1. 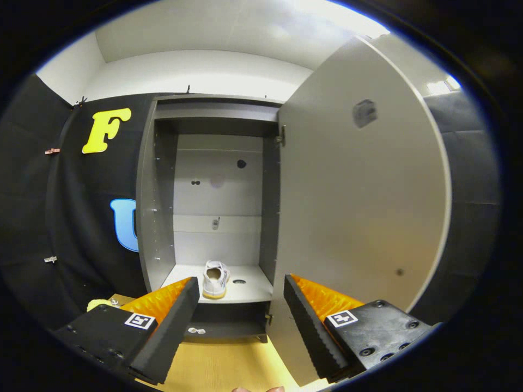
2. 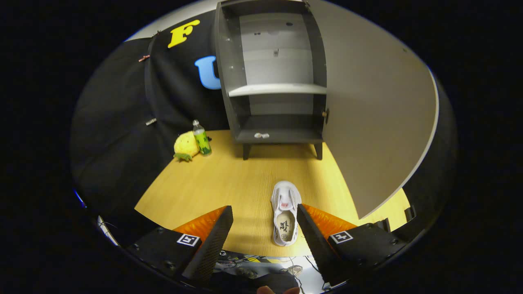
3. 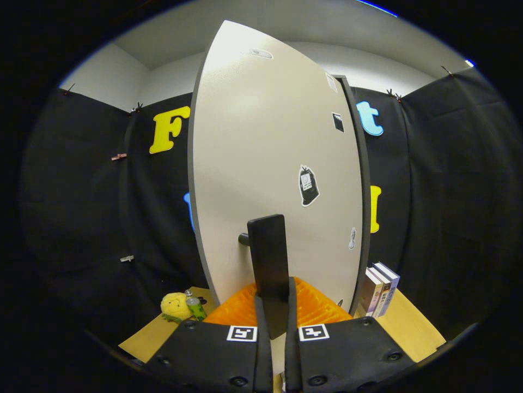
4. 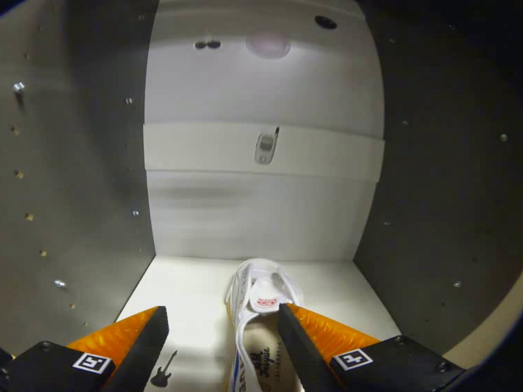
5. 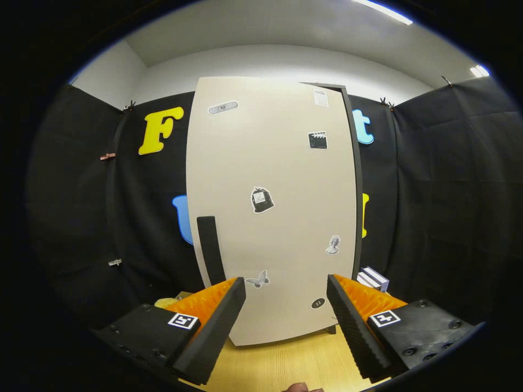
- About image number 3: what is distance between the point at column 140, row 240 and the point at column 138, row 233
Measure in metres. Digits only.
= 0.050
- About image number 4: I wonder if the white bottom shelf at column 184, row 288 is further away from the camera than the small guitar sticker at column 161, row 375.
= yes
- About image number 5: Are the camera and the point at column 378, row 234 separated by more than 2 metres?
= no
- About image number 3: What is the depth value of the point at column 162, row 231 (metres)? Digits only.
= 0.867
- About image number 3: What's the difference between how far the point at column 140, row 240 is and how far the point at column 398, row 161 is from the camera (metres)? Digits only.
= 0.177
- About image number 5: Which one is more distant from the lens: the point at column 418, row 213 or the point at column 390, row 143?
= point at column 390, row 143
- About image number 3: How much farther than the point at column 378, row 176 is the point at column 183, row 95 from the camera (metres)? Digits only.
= 0.199
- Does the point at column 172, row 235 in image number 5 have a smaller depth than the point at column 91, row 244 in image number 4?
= no
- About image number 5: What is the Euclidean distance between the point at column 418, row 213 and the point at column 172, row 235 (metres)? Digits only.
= 1.569
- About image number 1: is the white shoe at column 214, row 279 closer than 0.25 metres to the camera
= no
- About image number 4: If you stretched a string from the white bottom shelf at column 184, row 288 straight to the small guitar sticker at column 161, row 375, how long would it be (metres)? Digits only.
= 0.150
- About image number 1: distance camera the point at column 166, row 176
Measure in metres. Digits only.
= 0.543
